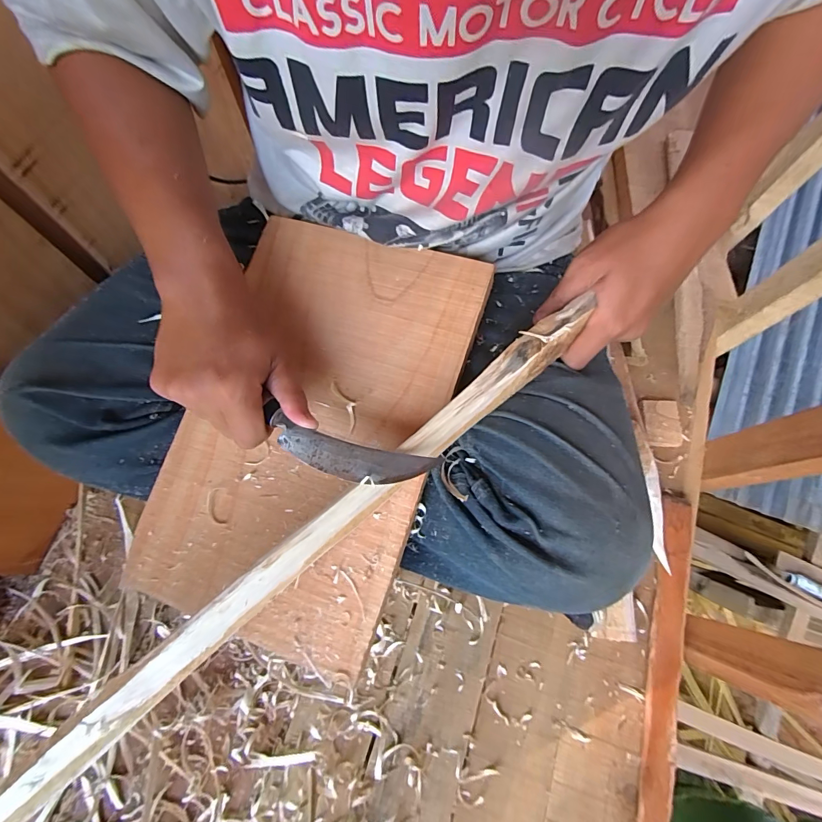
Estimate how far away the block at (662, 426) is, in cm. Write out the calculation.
Edges: (662, 400), (662, 448)
Real size ≈ 6.0 cm
Size in pixels = 448 − 400 = 48 px
Focal length ≈ 410 px
Depth = focal length × real size / size in pixels = 410 × 6.0 / 48 = 51.2 cm
